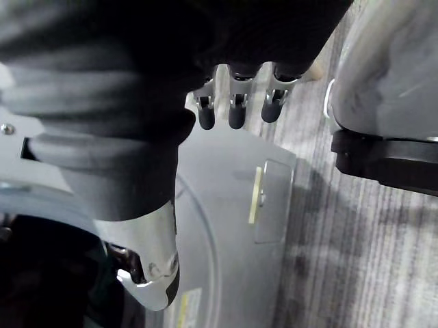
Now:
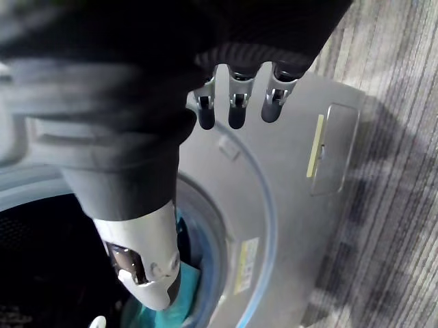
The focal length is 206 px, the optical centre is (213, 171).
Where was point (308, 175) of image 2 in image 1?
[250, 222]
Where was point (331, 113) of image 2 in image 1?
[268, 167]
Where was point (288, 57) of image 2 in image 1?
on the gripper
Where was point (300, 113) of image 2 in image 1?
[241, 164]
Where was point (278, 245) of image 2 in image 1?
[222, 299]
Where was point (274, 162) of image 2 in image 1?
[218, 206]
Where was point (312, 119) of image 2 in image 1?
[251, 170]
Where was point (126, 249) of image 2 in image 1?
on the gripper
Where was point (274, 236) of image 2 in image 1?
[218, 287]
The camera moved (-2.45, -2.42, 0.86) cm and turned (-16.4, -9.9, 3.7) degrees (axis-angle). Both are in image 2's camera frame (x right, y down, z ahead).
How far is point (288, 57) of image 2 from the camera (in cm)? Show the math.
In image 1: it moves with the camera, so can't triangulate
Estimated depth ≈ 7.0 cm
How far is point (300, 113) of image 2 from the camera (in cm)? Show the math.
In image 1: (241, 164)
Lens distortion: small
Without the rotation = (241, 164) rotated by (16.4, 9.9, -3.7) degrees = (279, 98)
Disparity in x = 279 - 300 = -21 px
Pixels from centre = 279 - 213 = 66 px
Depth = (focal length * move right - pixels from centre * move ahead) / disparity = (206 * (-2.45) - 66 * 0.86) / (-21) = (-504.7 - 56.76) / (-21) = -561.46 / (-21) = 26.7 cm
